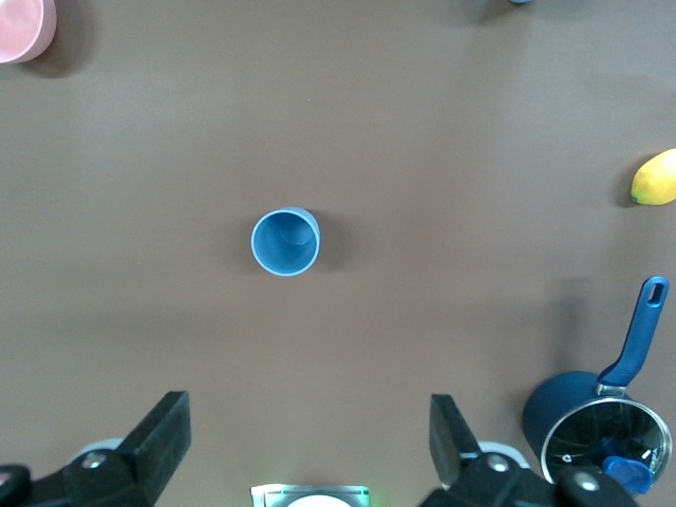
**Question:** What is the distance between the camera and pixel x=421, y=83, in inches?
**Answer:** 20.9 inches

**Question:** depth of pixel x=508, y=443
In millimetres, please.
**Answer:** 655 millimetres

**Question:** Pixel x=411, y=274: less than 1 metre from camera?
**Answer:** yes

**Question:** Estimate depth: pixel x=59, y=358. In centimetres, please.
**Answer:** 64.2 centimetres

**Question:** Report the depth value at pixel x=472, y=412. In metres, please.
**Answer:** 0.642 metres

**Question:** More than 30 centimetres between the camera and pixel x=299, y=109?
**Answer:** yes

